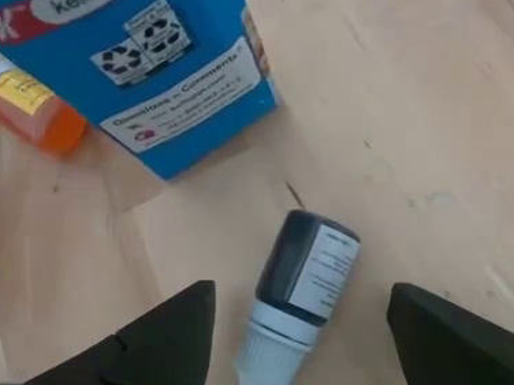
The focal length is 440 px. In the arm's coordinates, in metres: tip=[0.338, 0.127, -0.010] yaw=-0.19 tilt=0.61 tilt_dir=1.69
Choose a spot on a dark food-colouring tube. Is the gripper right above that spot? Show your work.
Dark food-colouring tube: pixel (295, 295)
Spot straight below the gripper: (314, 297)
Offset right in the image ~ -0.003 m
Offset up in the image ~ -0.001 m
Image right, in the arm's axes = (cos(yaw), sin(yaw)) = (cos(-0.19), sin(-0.19)) = (0.982, -0.189)
Image up, in the arm's axes = (-sin(yaw), cos(yaw)) = (0.189, 0.982)
Move = offset right * image right + offset up * image up = -0.003 * (0.982, -0.189) + (-0.001) * (0.189, 0.982) = (-0.003, 0.000) m
New position = tip + move = (0.338, 0.127) + (-0.003, 0.000) = (0.335, 0.127) m
Length of the move = sqrt((-0.003)**2 + 0.000**2) = 0.003 m
Lined up (within 0.02 m)? 0.003 < 0.02, so yes
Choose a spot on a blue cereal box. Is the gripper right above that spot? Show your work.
Blue cereal box: pixel (110, 56)
Spot straight below the gripper: (314, 297)
Offset right in the image ~ -0.030 m
Offset up in the image ~ 0.041 m
Image right, in the arm's axes = (cos(yaw), sin(yaw)) = (cos(-0.19), sin(-0.19)) = (0.982, -0.189)
Image up, in the arm's axes = (-sin(yaw), cos(yaw)) = (0.189, 0.982)
Move = offset right * image right + offset up * image up = -0.030 * (0.982, -0.189) + 0.041 * (0.189, 0.982) = (-0.022, 0.046) m
New position = tip + move = (0.338, 0.127) + (-0.022, 0.046) = (0.316, 0.173) m
Length of the move = sqrt((-0.022)**2 + 0.046**2) = 0.051 m
Lined up (within 0.02 m)? 0.051 >= 0.02, so no
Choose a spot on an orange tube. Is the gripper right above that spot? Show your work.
Orange tube: pixel (22, 104)
Spot straight below the gripper: (314, 297)
Offset right in the image ~ -0.078 m
Offset up in the image ~ 0.053 m
Image right, in the arm's axes = (cos(yaw), sin(yaw)) = (cos(-0.19), sin(-0.19)) = (0.982, -0.189)
Image up, in the arm's axes = (-sin(yaw), cos(yaw)) = (0.189, 0.982)
Move = offset right * image right + offset up * image up = -0.078 * (0.982, -0.189) + 0.053 * (0.189, 0.982) = (-0.067, 0.067) m
New position = tip + move = (0.338, 0.127) + (-0.067, 0.067) = (0.271, 0.194) m
Length of the move = sqrt((-0.067)**2 + 0.067**2) = 0.095 m
Lined up (within 0.02 m)? 0.095 >= 0.02, so no
